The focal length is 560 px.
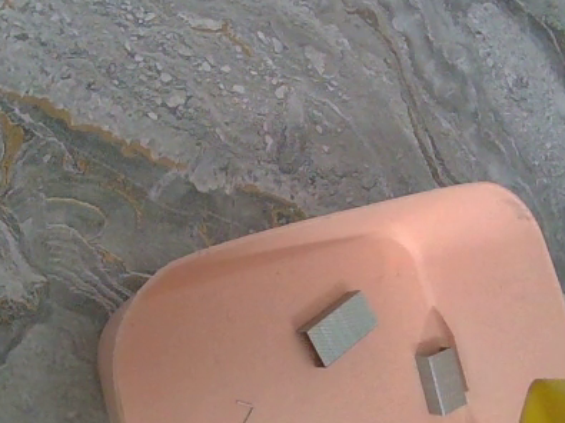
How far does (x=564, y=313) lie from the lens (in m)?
0.166

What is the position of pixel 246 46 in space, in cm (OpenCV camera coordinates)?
(-1.2, -5.5, 18.4)

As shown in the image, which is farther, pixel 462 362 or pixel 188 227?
pixel 462 362

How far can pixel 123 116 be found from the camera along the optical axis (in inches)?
6.20

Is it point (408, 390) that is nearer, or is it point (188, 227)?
point (188, 227)

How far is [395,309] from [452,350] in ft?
0.080

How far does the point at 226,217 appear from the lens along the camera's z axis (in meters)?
0.168

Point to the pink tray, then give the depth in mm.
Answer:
[200,329], 154 mm

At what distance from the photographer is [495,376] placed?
185mm

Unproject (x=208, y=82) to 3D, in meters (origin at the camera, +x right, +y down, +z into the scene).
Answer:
(-0.023, -0.041, 0.174)

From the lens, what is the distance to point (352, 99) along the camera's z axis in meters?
0.203

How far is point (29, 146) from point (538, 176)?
0.674 feet

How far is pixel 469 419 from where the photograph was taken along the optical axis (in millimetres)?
197

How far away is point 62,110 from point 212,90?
4.7 cm

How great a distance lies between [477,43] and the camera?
245 millimetres

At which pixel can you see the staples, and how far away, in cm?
[339,327], 17.3 cm

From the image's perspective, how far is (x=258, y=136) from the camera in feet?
0.589

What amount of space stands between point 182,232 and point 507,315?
10.1 cm

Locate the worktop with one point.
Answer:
(129, 72)

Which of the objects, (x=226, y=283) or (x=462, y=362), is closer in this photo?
(x=226, y=283)
